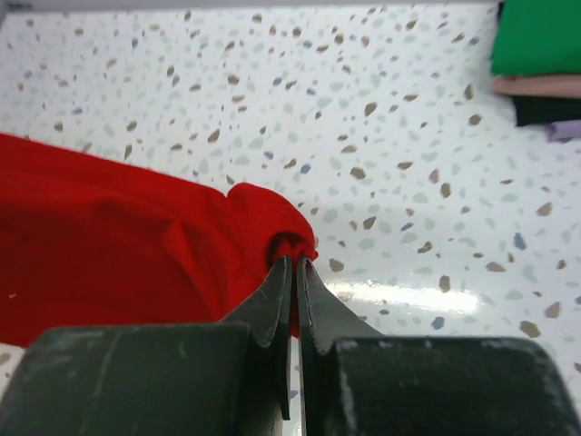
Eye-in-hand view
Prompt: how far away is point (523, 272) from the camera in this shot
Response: Looks like 41 cm.

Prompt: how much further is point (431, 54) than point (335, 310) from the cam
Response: About 43 cm further away.

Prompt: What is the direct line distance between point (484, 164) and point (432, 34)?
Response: roughly 22 cm

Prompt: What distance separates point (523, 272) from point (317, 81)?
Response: Estimated: 37 cm.

